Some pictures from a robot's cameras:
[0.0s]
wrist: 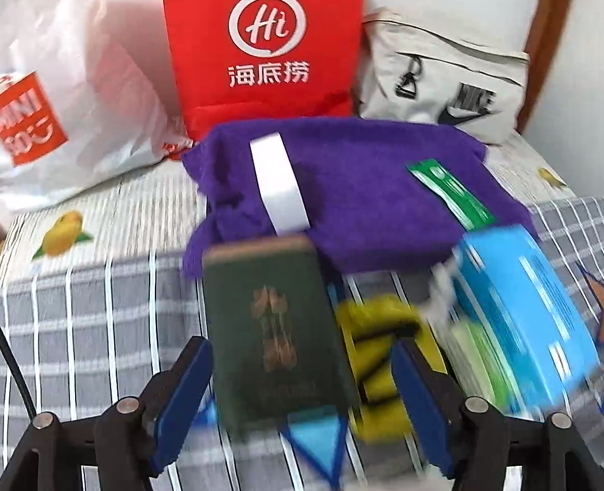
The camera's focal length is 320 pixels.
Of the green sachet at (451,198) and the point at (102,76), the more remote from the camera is the green sachet at (451,198).
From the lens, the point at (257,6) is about 27.2 cm away.
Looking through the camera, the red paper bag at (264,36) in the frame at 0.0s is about 30.3 cm away.
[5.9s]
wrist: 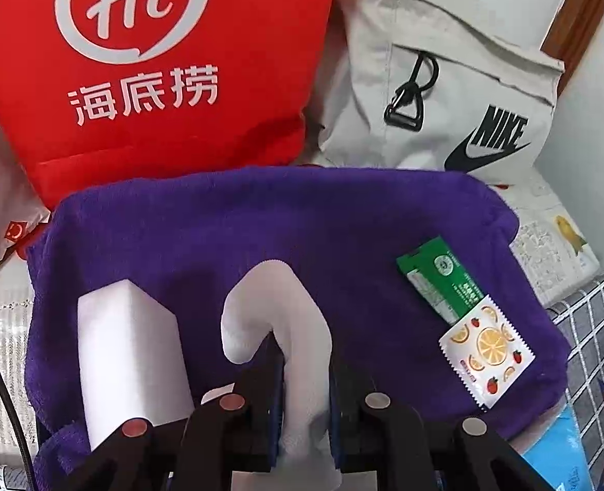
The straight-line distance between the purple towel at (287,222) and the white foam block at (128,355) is 14.8 cm.
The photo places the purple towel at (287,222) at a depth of 22.5 cm.
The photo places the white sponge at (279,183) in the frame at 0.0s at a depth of 24.9 cm.
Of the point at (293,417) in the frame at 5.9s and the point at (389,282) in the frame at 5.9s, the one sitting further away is the point at (389,282) in the frame at 5.9s.
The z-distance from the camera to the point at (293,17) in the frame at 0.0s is 29.0 cm.
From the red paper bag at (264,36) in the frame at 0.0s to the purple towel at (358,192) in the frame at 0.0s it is 21.2 cm.
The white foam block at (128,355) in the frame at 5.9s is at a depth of 10.0 cm.
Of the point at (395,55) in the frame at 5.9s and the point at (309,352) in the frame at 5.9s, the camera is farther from the point at (395,55) in the frame at 5.9s.
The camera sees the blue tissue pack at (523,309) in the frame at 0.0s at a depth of 19.9 cm.
